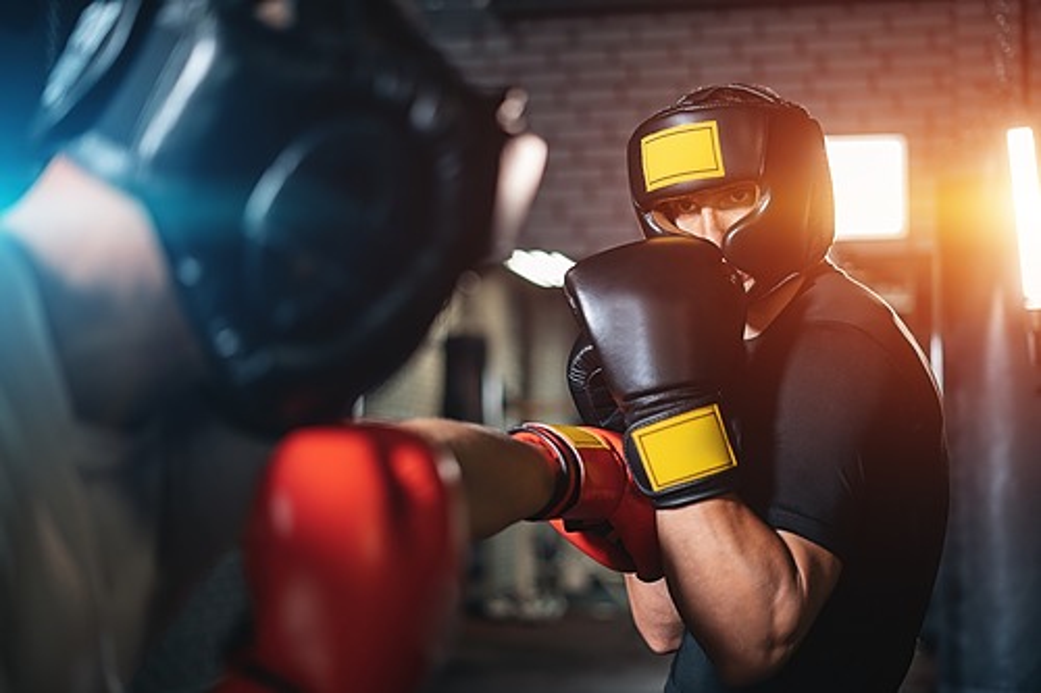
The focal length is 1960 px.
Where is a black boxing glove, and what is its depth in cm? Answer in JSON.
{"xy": [667, 358], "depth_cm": 205.9}
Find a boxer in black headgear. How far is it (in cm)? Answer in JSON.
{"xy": [763, 408], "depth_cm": 215.5}
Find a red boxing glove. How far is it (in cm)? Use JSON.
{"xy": [596, 498], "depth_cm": 202.7}
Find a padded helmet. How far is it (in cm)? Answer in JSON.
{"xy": [740, 157], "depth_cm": 223.6}
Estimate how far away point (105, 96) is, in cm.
138.9
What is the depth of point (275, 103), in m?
1.35
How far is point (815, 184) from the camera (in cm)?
231.4
